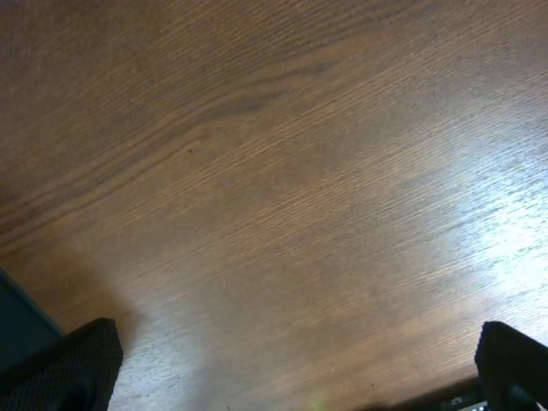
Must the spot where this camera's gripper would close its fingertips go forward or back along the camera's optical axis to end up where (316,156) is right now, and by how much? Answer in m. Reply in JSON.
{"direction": "forward", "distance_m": 0.174}

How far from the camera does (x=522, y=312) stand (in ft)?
1.001

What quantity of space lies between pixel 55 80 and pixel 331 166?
20.2 centimetres

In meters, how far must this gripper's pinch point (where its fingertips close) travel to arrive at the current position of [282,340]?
0.258

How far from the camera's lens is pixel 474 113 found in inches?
9.75

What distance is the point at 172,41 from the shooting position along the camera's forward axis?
24.8cm

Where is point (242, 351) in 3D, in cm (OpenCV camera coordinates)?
(-2.8, 13.5, 34.5)

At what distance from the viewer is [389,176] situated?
27.0 centimetres

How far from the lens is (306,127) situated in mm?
261

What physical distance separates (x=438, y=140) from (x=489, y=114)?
0.037 m

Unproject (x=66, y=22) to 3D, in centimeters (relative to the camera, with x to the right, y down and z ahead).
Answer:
(-13.5, -12.0, 25.0)

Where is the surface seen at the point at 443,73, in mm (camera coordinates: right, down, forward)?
(114, -88, 240)

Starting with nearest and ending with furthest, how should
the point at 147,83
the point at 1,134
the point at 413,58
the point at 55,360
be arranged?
the point at 55,360, the point at 413,58, the point at 147,83, the point at 1,134

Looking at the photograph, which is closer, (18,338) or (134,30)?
(134,30)

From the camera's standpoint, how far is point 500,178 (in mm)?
263

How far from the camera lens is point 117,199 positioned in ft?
0.970

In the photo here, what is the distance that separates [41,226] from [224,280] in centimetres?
15.3

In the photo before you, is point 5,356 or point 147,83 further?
point 5,356

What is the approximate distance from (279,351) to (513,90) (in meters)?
0.283

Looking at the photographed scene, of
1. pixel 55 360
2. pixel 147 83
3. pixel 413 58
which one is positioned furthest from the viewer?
pixel 147 83

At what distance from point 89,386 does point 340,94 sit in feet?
0.724

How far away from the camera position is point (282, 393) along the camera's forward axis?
0.362 metres

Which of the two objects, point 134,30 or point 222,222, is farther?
point 222,222

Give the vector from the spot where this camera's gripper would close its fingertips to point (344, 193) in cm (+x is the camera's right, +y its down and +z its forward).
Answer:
(4.7, -4.4, 18.3)

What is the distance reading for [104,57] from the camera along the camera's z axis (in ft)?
0.840

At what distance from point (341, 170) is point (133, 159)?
0.155 metres

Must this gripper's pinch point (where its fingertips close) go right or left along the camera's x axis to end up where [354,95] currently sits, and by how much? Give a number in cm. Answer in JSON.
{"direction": "right", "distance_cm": 4.9}
